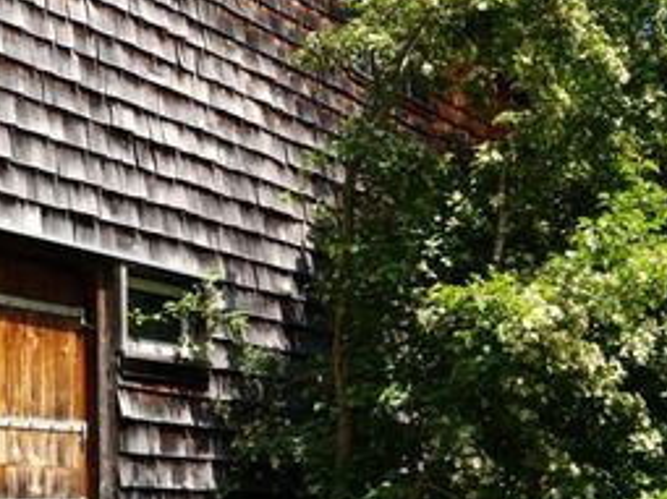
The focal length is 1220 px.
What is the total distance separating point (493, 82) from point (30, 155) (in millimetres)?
2931

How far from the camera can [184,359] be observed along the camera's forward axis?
6.63 metres

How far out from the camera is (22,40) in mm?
5851

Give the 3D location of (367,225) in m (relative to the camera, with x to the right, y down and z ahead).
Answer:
(0.20, -0.14, 7.59)

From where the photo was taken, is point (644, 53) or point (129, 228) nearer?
point (129, 228)

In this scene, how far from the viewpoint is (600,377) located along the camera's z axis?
5869 mm

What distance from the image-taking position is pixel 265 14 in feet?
26.2

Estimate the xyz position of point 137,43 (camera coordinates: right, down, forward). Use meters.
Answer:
(-1.07, -1.13, 6.66)

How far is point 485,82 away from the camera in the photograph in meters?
7.34

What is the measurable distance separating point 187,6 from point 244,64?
60cm

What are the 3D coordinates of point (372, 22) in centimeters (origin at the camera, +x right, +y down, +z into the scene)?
(21, -130, 717)

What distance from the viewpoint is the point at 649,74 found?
8.23m

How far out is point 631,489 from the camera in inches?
250

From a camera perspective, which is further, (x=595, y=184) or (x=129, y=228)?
(x=595, y=184)

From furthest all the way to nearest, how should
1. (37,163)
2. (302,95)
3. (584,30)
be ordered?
(302,95) > (584,30) > (37,163)

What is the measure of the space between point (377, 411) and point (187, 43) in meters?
2.39

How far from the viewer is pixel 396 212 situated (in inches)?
295

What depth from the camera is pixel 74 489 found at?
5869 millimetres

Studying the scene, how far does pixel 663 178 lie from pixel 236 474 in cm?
348

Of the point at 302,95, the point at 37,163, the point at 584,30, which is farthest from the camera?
the point at 302,95

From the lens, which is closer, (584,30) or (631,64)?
(584,30)

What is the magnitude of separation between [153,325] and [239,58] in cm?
188

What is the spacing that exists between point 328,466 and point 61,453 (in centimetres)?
161
